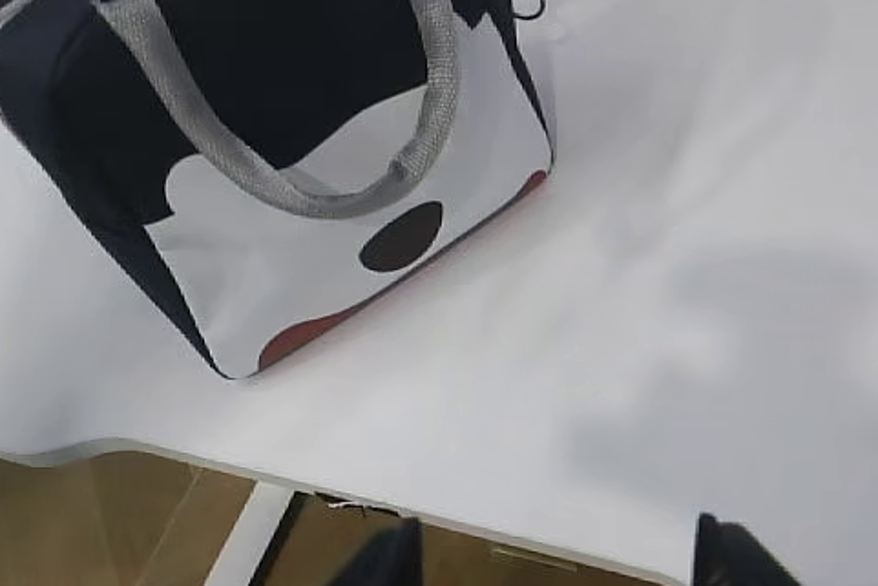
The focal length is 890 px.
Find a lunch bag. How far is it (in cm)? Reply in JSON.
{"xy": [285, 167], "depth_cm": 40.8}
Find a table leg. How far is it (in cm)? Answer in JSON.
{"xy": [230, 577], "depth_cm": 130.6}
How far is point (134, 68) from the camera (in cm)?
34.7
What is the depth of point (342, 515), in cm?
135.9
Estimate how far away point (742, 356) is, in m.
0.472
